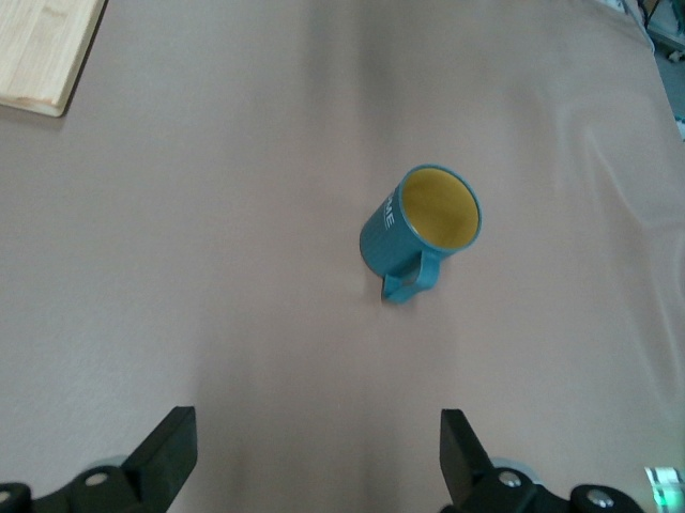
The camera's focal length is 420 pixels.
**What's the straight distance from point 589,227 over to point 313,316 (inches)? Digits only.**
16.4

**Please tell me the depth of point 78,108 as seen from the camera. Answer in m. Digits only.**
0.367

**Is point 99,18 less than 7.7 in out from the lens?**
No

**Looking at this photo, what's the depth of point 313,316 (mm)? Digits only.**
379

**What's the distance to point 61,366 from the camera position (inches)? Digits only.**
11.7

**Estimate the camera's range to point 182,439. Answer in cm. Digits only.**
13.8

